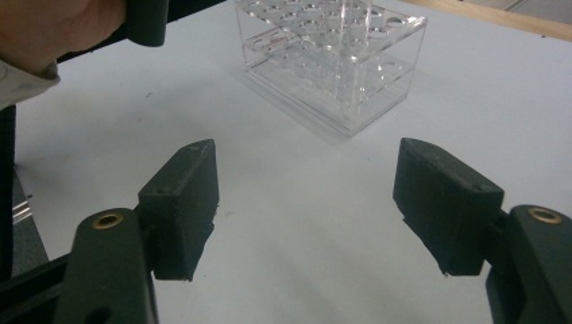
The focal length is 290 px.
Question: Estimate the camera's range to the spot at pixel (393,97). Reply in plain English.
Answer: The spot at pixel (393,97) sits about 0.264 metres away.

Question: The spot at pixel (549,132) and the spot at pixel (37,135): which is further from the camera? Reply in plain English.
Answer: The spot at pixel (37,135) is the farther one.

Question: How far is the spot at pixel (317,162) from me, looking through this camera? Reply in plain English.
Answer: The spot at pixel (317,162) sits about 0.231 metres away.

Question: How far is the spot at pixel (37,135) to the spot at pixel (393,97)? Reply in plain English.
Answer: Best guess: 0.334 metres.

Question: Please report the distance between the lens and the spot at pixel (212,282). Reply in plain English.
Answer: Its depth is about 0.173 metres.

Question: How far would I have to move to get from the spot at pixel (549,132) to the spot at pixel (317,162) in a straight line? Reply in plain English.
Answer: Around 0.188 metres.

